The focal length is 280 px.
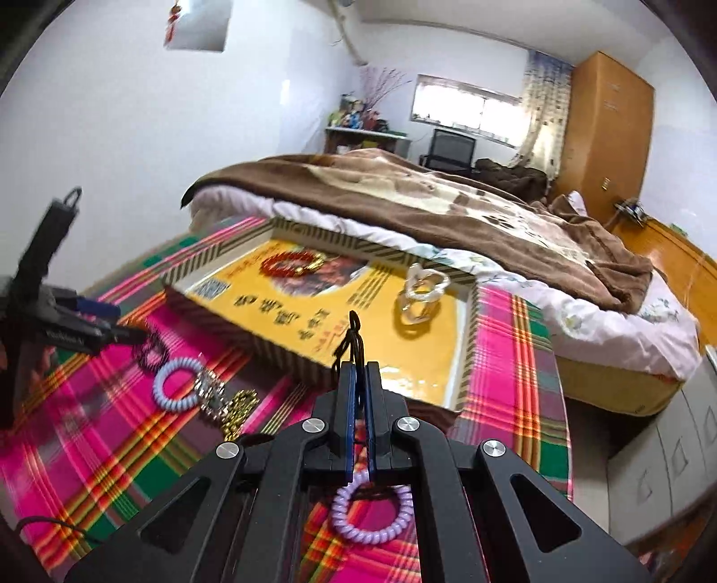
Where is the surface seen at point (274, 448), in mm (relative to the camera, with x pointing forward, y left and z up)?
(67, 23, -41)

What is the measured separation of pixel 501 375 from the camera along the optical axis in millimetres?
249

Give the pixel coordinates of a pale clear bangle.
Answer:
(421, 294)

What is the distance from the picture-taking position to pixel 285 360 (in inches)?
8.33

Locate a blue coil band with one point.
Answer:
[177,386]

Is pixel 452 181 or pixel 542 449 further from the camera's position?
pixel 452 181

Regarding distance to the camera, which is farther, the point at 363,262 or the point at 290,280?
the point at 363,262

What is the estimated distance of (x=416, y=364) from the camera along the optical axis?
248 millimetres

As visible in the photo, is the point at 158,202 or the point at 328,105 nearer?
the point at 158,202

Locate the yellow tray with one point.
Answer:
(466, 359)

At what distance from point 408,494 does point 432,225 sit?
0.705 m

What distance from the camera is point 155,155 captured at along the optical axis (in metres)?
0.959

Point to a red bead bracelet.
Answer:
[289, 264]

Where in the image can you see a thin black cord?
(352, 339)

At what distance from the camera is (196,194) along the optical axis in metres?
0.741

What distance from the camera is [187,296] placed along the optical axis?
0.234 metres

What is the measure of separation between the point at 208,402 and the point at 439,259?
52.9 cm

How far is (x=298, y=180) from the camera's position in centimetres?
83.3

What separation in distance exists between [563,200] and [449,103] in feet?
5.089

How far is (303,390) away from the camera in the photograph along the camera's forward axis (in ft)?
0.697

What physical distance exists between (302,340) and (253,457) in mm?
186

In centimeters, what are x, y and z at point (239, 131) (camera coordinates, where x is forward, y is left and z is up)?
(140.7, 74.5, 108.7)

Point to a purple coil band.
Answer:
(372, 511)
